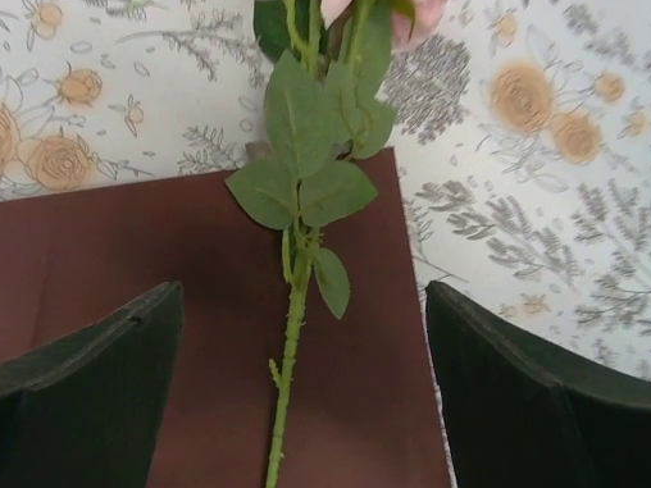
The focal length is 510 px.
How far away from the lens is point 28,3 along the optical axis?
9.31 inches

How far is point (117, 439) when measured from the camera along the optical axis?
0.323 feet

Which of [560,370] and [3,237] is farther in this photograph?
[3,237]

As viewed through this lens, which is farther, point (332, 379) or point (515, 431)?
point (332, 379)

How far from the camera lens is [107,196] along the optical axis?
0.238m

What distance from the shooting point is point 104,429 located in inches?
3.63

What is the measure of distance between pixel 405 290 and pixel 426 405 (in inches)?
2.48

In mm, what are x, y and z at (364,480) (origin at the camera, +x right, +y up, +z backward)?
(20, -124, -268)

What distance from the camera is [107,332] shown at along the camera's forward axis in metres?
0.100

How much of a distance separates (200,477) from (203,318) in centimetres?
7.9

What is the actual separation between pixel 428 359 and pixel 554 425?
20.5 cm

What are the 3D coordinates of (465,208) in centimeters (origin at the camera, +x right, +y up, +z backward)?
(7.8, 2.0, -28.1)

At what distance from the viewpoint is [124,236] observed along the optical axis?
0.241 m

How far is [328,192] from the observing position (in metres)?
0.226

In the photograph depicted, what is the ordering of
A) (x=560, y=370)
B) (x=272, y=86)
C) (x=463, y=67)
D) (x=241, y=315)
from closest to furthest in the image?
(x=560, y=370)
(x=272, y=86)
(x=241, y=315)
(x=463, y=67)

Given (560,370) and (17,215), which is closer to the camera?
(560,370)

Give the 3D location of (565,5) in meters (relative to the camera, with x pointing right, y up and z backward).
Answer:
(0.141, 0.140, -0.294)

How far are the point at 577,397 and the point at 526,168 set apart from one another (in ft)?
0.797

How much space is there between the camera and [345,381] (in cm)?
26.5

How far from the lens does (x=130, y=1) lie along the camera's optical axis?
0.807 feet

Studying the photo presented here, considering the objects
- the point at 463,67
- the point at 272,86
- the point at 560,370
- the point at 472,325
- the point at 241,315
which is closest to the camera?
the point at 560,370

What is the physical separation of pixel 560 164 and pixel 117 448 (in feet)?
0.908
